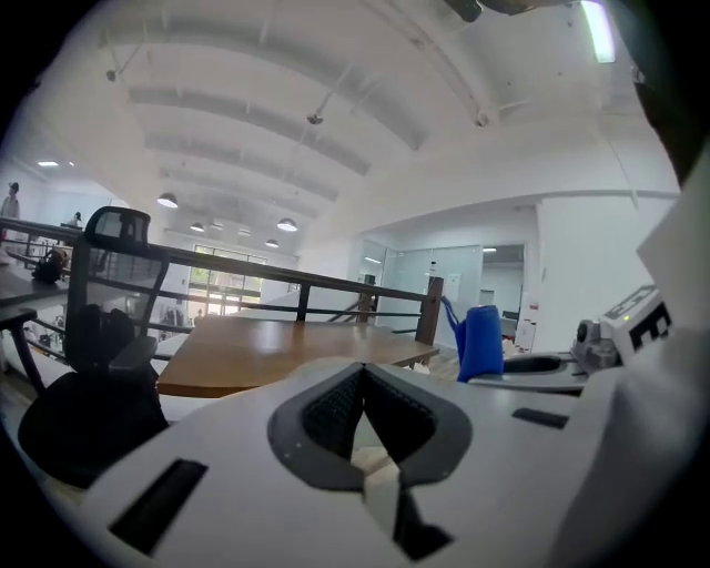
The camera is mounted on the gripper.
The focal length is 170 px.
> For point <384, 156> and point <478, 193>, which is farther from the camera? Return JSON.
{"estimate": "point <384, 156>"}
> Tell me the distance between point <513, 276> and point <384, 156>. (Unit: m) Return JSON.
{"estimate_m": 5.74}
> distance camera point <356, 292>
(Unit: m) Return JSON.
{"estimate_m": 1.25}
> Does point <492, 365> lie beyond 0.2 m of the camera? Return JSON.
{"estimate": false}
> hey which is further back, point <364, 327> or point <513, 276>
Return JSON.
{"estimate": "point <513, 276>"}
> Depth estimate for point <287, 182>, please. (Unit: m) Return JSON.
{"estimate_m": 3.69}
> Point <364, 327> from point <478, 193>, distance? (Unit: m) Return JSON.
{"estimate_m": 1.98}
